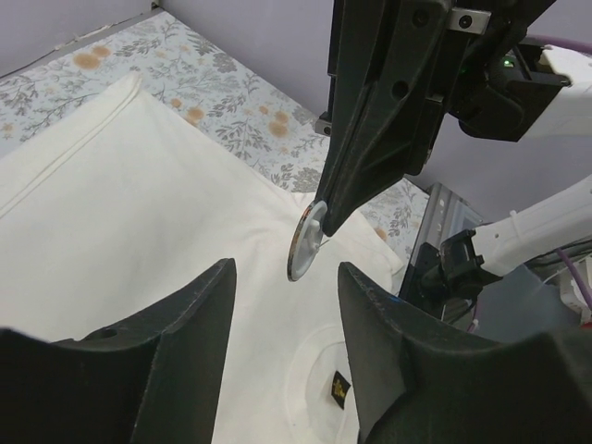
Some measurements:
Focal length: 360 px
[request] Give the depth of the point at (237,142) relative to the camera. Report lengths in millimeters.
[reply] 658
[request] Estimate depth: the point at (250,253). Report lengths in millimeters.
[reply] 545
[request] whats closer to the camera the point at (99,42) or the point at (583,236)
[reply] point at (583,236)
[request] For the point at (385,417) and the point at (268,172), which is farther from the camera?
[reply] point at (268,172)
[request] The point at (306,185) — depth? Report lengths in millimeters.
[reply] 669
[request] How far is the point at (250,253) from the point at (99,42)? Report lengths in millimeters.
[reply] 490
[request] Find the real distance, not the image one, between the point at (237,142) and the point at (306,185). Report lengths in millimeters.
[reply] 148
